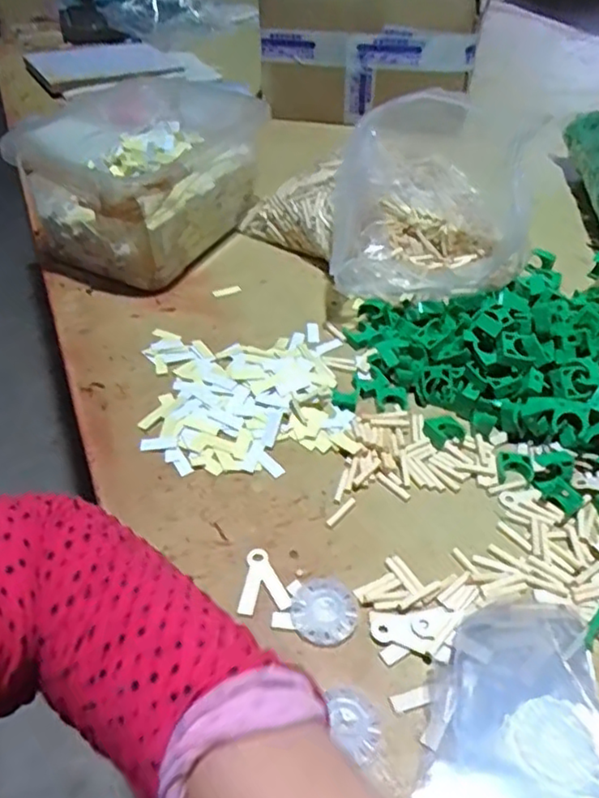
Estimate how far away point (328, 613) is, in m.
0.38
